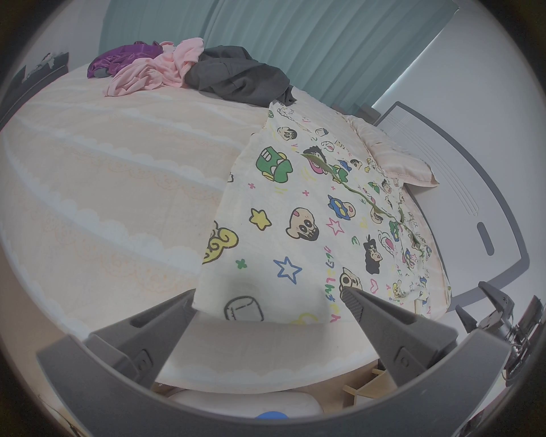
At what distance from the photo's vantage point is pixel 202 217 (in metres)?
0.112

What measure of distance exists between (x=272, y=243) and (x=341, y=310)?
0.097 metres

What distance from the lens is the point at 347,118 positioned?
830 mm

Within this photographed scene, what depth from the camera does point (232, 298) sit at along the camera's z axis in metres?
0.088

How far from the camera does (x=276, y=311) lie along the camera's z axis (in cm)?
10.0

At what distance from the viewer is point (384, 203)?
1.074 feet

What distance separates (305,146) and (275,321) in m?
0.269

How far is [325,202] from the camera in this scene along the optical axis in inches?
7.59

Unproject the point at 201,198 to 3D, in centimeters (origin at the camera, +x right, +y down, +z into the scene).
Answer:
(-6.2, -1.7, 12.0)

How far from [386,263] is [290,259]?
0.603 feet

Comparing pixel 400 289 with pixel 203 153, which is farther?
pixel 400 289

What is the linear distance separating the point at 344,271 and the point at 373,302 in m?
0.092

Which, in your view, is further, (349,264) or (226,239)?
(349,264)

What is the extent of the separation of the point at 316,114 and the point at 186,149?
1.915 feet

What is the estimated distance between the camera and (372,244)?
0.650 feet

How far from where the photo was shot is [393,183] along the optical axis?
1.406 ft

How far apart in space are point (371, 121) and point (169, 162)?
1.648 metres

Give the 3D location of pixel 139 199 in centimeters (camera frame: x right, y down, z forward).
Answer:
(-10.8, -1.5, 9.3)

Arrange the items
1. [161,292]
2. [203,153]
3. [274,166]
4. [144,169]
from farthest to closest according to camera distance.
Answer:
[274,166] → [203,153] → [144,169] → [161,292]

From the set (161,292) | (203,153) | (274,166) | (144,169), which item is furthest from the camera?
(274,166)

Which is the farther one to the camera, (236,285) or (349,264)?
(349,264)

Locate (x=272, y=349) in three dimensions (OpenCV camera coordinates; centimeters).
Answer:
(0.0, 9.5, 8.5)

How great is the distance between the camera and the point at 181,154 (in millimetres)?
135
